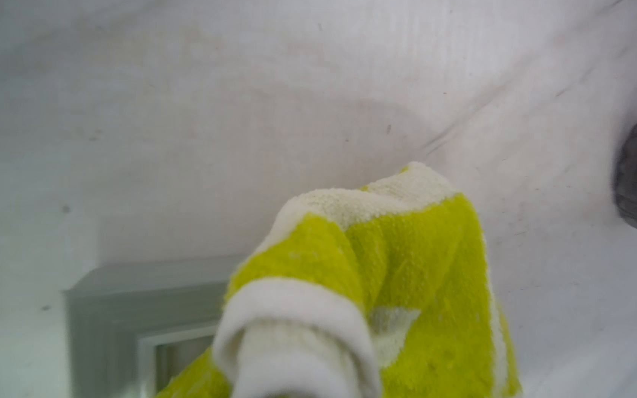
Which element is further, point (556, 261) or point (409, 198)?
point (556, 261)

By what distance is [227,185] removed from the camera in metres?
0.105

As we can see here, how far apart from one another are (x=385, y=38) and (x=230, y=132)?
0.085 m

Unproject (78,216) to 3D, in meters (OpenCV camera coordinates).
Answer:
(-0.084, 0.006, 0.090)

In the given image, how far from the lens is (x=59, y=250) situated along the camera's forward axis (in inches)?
3.51

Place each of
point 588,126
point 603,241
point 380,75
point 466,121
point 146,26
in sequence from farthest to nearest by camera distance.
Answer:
point 603,241 → point 588,126 → point 466,121 → point 380,75 → point 146,26

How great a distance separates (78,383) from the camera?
0.309 feet

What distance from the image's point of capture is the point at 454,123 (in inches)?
5.51

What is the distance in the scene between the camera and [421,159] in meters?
0.135

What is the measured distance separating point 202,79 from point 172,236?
2.30 inches

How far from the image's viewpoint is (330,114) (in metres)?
0.116

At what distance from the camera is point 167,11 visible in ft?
0.300

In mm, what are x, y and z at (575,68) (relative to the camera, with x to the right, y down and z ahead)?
(176, -84, 169)

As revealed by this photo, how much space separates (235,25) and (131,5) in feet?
0.113

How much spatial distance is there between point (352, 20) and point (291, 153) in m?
0.064

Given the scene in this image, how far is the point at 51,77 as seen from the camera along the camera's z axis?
0.083m

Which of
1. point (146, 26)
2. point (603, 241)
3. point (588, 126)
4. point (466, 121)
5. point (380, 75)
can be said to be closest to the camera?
point (146, 26)

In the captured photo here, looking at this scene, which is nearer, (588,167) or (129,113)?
(129,113)

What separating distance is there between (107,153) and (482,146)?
182 millimetres

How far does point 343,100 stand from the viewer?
11.7 cm

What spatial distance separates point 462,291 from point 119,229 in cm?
13.6

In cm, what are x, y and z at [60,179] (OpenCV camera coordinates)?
(-8.8, -0.6, 8.7)
